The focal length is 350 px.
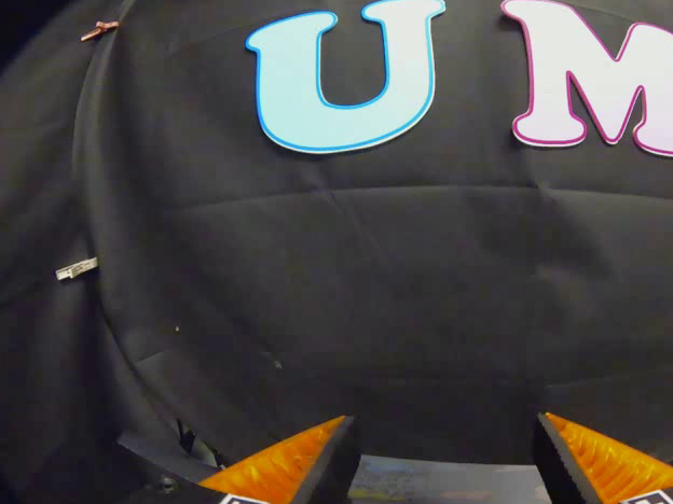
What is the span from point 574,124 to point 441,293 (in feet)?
1.216

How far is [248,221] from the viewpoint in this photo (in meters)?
0.592

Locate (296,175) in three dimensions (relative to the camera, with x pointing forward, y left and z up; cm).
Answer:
(54.7, 6.9, 13.8)

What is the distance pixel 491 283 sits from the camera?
50.5 cm

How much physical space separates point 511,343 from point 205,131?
0.684 metres

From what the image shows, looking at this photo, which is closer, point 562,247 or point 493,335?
point 562,247

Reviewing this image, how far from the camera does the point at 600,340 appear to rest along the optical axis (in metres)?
0.469

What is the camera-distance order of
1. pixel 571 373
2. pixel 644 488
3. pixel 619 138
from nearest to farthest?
pixel 644 488, pixel 619 138, pixel 571 373

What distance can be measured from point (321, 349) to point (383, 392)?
0.497ft

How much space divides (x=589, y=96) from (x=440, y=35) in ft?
0.822

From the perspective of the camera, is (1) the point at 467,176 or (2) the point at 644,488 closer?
(2) the point at 644,488

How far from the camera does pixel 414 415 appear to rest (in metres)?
0.616

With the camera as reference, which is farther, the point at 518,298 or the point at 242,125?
the point at 242,125

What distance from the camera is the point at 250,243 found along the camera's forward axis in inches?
23.69

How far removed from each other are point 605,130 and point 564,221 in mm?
183

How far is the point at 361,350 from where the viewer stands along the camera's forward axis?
602mm

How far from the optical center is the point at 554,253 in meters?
0.463

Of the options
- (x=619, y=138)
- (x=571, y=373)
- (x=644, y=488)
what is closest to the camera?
(x=644, y=488)

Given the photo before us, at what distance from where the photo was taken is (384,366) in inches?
23.61

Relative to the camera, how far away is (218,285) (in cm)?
64.7

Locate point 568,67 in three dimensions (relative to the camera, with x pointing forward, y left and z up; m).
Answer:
(0.380, -0.310, 0.342)

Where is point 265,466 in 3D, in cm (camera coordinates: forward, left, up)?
(10.4, 3.3, -8.5)

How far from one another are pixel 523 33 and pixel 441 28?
0.125m
